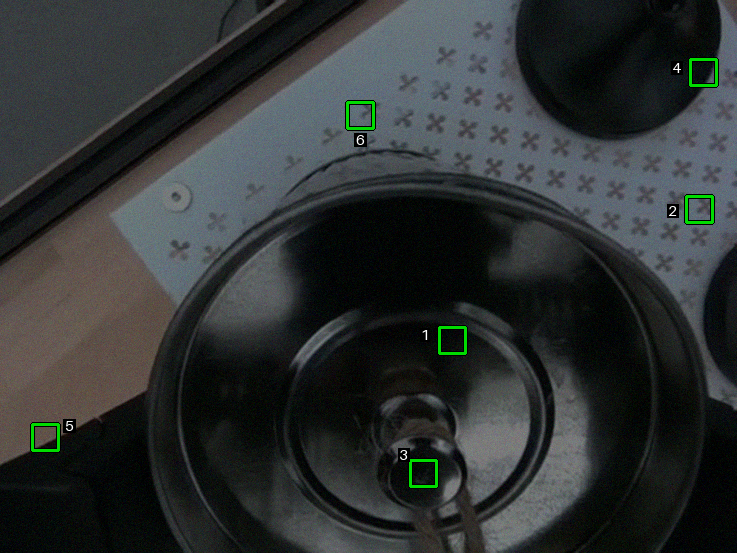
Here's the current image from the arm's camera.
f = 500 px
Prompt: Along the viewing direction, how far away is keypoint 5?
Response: Keypoint 5 appears at a camera distance of 28.5 cm.

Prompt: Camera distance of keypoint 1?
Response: The camera is separated from keypoint 1 by 7.4 cm.

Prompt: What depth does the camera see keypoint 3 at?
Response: The estimated depth of keypoint 3 from the camera is 6.3 cm.

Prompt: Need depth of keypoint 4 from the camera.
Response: The distance from the camera to keypoint 4 is 17.0 cm.

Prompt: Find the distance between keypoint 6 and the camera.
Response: Seen from the camera, keypoint 6 lies at a depth of 16.3 cm.

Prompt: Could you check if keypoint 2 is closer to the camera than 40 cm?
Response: Yes

